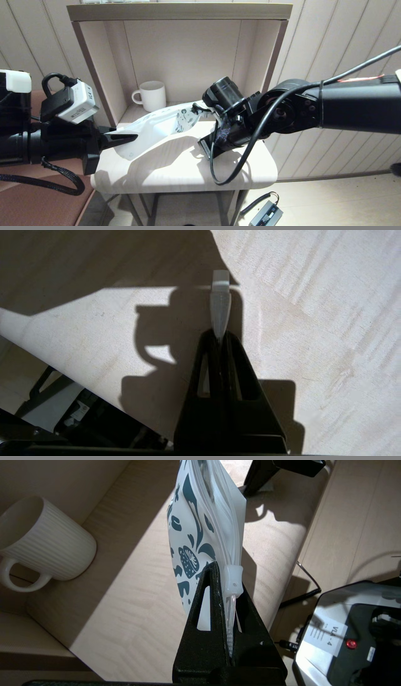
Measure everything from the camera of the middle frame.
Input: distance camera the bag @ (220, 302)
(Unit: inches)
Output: Approximately 4.3 inches.
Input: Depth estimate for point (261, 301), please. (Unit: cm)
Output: Maybe 12.4 centimeters.
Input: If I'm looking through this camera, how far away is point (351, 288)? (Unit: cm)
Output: I'd say 12.5 centimeters.
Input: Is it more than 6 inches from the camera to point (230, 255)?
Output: no
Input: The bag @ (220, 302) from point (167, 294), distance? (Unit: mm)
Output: Close to 34 millimeters.
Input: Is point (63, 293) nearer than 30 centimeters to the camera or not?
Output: yes
